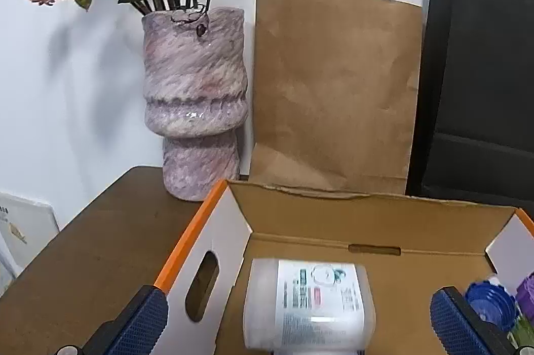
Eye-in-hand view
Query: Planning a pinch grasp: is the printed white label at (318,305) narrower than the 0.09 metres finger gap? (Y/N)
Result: Y
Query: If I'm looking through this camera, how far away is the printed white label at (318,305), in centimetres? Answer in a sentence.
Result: In camera coordinates, the printed white label at (318,305) has a depth of 18.3 centimetres.
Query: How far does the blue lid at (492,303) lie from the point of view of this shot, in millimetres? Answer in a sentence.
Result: The estimated depth of the blue lid at (492,303) from the camera is 209 millimetres.
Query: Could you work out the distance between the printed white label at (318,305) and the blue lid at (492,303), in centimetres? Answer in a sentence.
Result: The straight-line distance between the printed white label at (318,305) and the blue lid at (492,303) is 15.1 centimetres.
